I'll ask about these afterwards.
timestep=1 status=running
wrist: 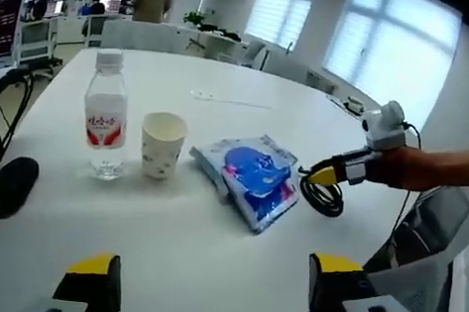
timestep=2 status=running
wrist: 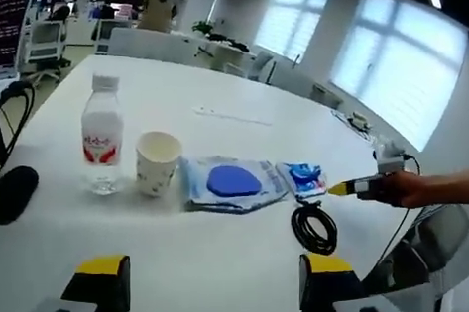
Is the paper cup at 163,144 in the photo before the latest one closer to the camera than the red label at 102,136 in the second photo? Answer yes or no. No.
